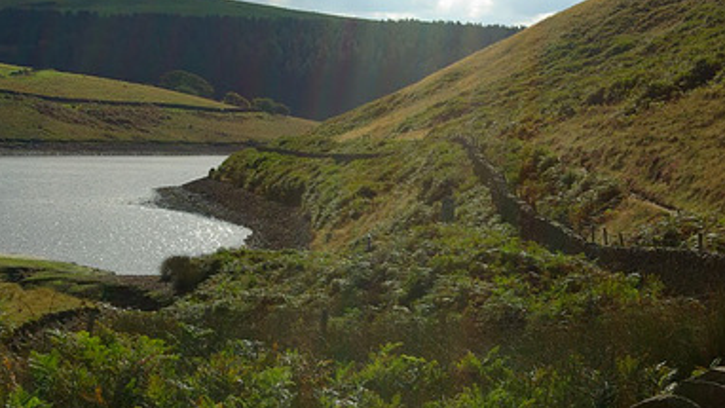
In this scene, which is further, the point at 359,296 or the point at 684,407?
the point at 359,296

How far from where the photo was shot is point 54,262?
4807 cm

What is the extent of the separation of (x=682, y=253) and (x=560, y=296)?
3970 millimetres

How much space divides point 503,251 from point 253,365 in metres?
10.5

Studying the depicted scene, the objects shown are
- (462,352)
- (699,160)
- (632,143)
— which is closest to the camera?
(462,352)

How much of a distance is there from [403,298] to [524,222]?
10.6m

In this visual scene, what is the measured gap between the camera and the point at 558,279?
18.4 meters

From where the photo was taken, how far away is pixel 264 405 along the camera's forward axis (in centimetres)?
982

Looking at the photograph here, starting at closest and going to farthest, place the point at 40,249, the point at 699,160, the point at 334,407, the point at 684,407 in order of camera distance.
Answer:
the point at 684,407, the point at 334,407, the point at 699,160, the point at 40,249

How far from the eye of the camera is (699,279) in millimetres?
17760

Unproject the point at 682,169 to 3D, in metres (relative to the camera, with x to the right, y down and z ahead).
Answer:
(12.86, -1.38, 37.17)

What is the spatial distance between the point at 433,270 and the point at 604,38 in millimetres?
61318

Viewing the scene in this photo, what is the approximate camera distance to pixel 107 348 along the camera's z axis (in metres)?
11.5

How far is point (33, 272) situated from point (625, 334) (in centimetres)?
3780

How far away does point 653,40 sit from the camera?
67.8m

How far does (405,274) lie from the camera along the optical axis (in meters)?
21.9

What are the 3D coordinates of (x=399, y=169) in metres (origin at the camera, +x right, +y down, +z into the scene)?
(2.40, -2.20, 60.32)

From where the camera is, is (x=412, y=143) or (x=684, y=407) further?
(x=412, y=143)

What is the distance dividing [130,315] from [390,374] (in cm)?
769

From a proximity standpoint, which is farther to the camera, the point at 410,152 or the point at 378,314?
the point at 410,152

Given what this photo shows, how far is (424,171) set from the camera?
53.9m

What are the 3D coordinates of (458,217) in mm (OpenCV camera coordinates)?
(3922, 543, 38114)

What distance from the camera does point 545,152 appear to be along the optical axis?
4590cm
